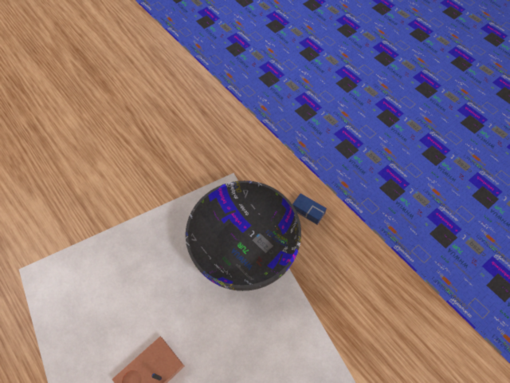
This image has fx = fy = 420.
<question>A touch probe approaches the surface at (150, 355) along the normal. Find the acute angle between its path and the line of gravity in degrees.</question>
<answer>approximately 0 degrees</answer>
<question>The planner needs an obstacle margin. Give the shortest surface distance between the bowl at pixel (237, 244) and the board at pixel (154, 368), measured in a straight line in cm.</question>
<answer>approximately 11 centimeters</answer>
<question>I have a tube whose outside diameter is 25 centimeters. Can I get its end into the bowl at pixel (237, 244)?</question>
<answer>no</answer>
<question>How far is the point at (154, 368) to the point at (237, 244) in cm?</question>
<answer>approximately 22 centimeters</answer>
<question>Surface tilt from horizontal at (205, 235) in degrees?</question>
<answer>approximately 50 degrees</answer>
